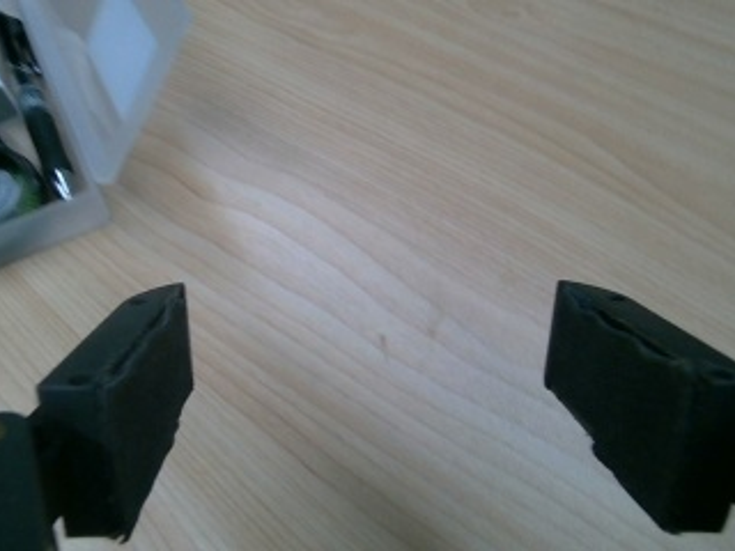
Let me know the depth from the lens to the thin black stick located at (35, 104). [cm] 20.5 cm
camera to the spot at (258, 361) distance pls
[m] 0.168 m
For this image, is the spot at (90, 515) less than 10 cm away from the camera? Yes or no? Yes
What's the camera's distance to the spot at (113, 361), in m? 0.066 m
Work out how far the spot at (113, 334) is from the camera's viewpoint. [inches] 2.9 in
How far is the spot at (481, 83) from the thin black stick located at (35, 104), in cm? 20.4 cm
